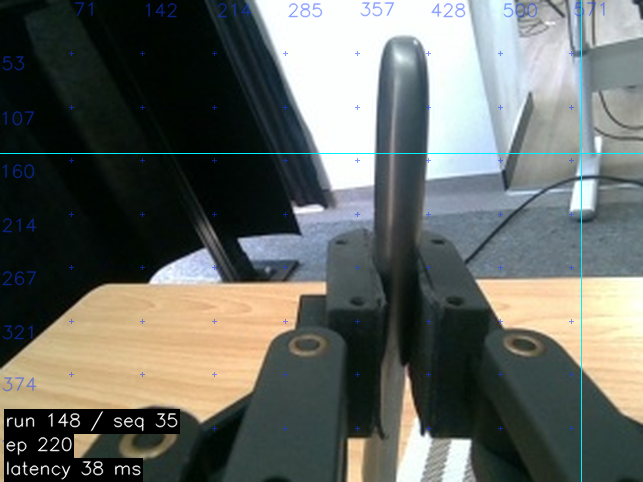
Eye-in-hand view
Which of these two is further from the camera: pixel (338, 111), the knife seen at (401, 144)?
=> Pixel (338, 111)
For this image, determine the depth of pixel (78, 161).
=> About 1.39 metres
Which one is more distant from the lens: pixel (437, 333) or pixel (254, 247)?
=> Pixel (254, 247)
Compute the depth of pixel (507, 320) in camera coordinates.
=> About 0.34 metres
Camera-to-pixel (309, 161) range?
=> About 2.02 metres
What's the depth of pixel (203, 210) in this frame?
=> About 1.59 metres
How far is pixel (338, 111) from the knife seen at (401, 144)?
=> About 1.84 metres
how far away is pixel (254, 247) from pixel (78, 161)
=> About 0.78 metres
